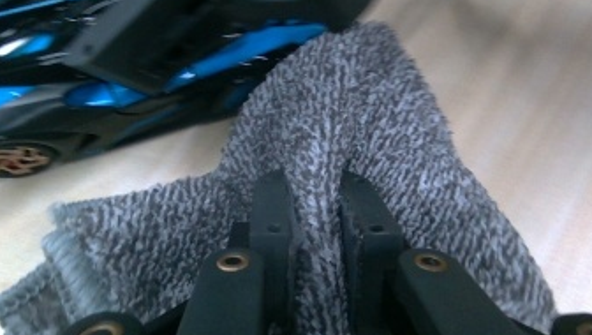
> I'd like to know which is nearer the camera: point [201, 219] or point [20, 254].
Options: point [20, 254] | point [201, 219]
point [201, 219]
> From this vantage point, how far off is point [384, 242]?
Options: 0.11 meters | 0.07 meters | 0.03 meters | 0.04 meters
0.07 meters
> Say the depth of the grey knit cloth at [358, 117].
Options: 0.42 meters | 0.20 meters | 0.09 meters
0.09 meters
> Point [584, 203] or point [44, 32]: which one is farther away from the camera?
Options: point [44, 32] | point [584, 203]
point [584, 203]
> does the camera sit more than 0.2 meters from point [134, 81]
Options: No | Yes
No
> Please tell me the depth of point [277, 141] as seen from the camera.
Options: 0.09 meters | 0.05 meters
0.09 meters
> what is distance between point [134, 81] and the grey knit cloth at [358, 117]
Options: 0.06 meters | 0.03 meters | 0.02 meters
0.06 meters
